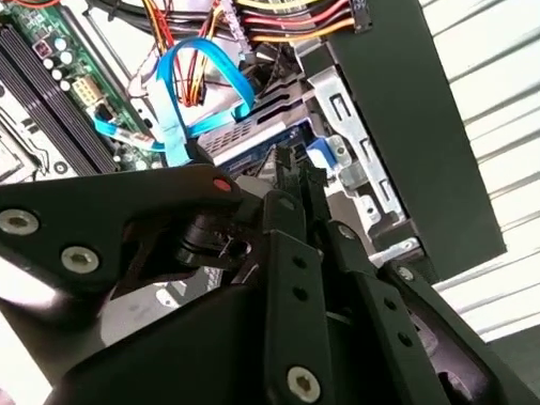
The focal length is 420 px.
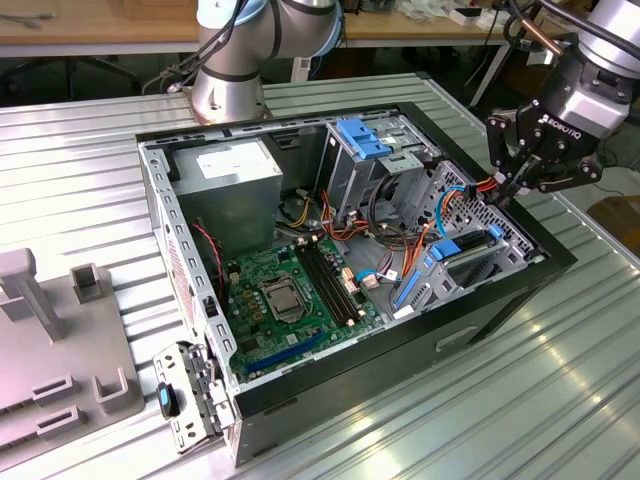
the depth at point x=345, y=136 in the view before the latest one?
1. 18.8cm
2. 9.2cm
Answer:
1.
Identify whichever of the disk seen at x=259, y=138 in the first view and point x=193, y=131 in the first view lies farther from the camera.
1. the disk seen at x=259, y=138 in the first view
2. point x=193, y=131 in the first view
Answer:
2.
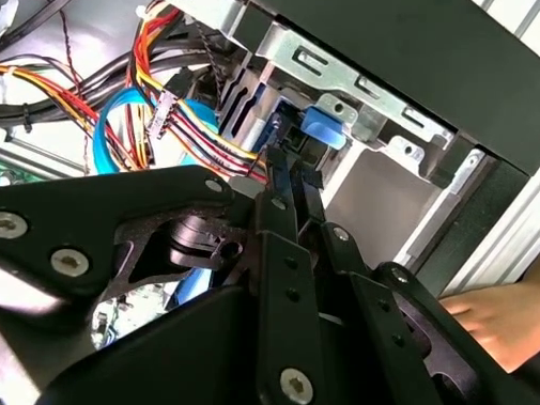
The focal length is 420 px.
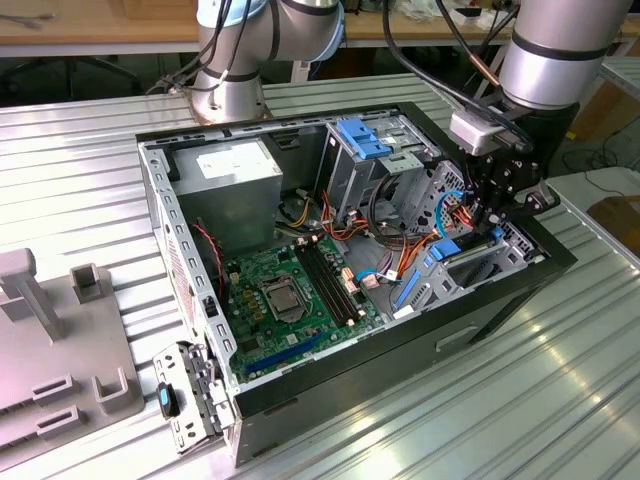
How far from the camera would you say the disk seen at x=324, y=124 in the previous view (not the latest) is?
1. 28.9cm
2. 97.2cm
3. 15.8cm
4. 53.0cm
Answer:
3.
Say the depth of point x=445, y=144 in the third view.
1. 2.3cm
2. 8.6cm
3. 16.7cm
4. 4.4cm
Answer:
3.
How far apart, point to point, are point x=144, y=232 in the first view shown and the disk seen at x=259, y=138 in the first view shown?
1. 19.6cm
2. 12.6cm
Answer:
2.
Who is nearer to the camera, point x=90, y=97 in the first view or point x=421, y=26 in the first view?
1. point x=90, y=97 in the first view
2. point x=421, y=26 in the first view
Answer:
2.
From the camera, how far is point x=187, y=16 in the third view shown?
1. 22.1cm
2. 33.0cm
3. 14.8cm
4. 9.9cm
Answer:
1.
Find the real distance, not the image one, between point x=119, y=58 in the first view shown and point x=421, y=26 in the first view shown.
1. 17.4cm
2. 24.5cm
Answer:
2.
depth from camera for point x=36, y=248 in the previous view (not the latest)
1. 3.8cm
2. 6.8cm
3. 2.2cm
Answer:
2.
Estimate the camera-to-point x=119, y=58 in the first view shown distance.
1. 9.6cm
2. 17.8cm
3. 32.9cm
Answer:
3.
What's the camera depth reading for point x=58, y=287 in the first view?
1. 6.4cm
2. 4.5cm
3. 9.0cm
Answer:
1.
